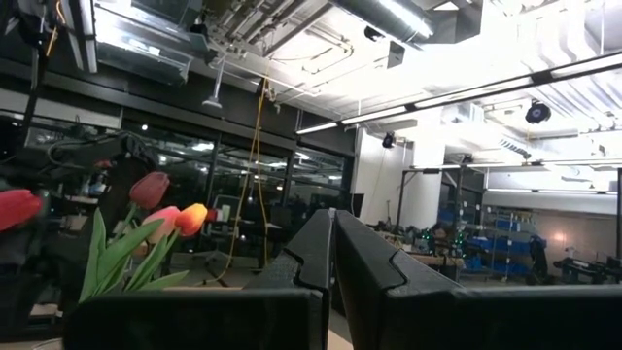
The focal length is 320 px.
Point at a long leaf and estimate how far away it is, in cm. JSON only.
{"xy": [98, 253], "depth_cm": 34.1}
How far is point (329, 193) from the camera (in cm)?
523.5
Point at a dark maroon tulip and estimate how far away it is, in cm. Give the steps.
Location: (148, 190)
Edges: (140, 178), (160, 198)
Apparent size = √((160 − 140)² + (198 − 178)²) = 28 px
Physical size ≈ 3.3 cm
Depth = focal length × physical size ÷ apparent size = 320 × 3.3 ÷ 28 = 37.7 cm
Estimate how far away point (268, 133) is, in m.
5.01
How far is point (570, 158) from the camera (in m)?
4.44
